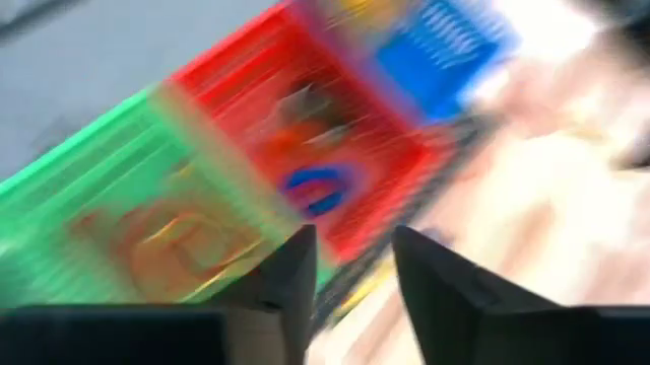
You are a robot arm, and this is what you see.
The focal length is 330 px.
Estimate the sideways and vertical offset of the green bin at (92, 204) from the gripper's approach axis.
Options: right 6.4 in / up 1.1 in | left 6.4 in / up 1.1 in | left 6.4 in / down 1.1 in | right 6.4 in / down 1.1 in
left 6.4 in / down 1.1 in
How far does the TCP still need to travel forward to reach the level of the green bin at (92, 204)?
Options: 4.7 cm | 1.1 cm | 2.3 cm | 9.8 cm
9.8 cm
